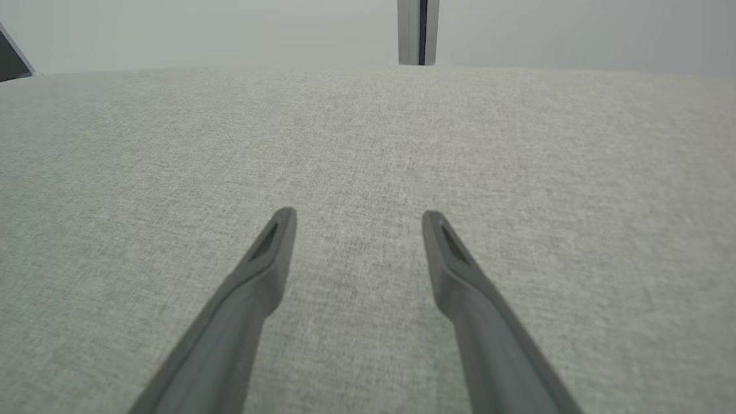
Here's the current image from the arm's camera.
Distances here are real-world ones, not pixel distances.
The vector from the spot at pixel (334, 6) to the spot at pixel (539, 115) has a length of 45.5 centimeters.
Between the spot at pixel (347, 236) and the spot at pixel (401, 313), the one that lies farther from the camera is the spot at pixel (347, 236).
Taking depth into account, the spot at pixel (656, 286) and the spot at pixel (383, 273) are 9.4 centimeters apart.
